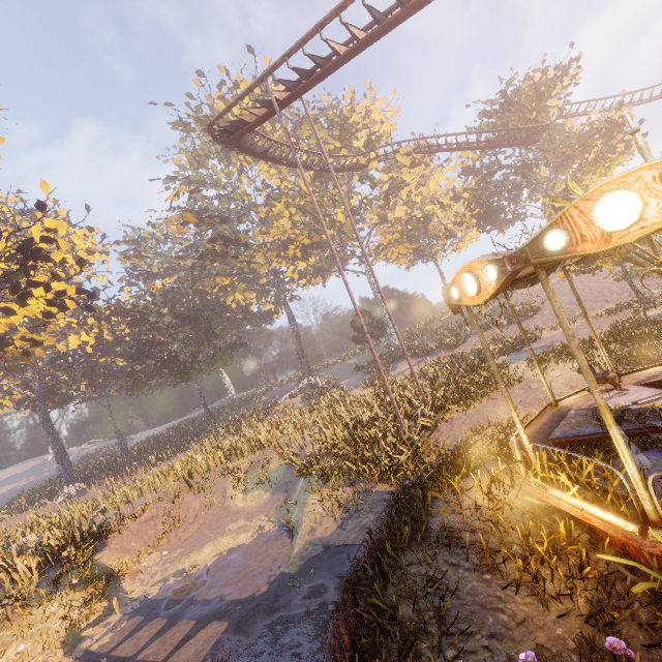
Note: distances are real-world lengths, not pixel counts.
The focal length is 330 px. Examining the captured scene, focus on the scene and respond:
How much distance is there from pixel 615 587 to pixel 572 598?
23.7 inches

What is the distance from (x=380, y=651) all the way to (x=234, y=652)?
13.9 feet

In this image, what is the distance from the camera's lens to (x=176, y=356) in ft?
125

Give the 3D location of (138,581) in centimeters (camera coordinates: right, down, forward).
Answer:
(-701, 911, 1202)

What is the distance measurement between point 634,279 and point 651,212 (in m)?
26.1

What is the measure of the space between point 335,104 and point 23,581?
4417 centimetres

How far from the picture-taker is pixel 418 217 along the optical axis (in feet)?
134

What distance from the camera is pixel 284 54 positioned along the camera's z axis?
42.7 feet

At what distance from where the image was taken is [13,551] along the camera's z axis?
1371cm

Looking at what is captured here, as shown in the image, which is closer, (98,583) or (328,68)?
(98,583)

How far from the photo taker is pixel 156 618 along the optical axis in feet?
31.1

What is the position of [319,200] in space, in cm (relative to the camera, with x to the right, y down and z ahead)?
(-129, -1422, 3597)

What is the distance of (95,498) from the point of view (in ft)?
105

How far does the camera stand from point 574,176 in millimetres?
30844

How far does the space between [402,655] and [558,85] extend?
4305 centimetres

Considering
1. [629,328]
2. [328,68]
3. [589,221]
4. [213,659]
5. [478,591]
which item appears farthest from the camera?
[629,328]

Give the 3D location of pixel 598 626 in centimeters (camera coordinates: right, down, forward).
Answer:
(312, 345, 387)

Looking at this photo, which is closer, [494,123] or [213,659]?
[213,659]

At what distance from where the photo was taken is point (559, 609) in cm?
446

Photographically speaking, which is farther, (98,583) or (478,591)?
(98,583)

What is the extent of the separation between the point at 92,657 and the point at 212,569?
3370 mm

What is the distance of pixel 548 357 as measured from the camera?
14.2m

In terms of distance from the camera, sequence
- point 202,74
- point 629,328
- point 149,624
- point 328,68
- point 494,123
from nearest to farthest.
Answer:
point 149,624 < point 328,68 < point 629,328 < point 494,123 < point 202,74
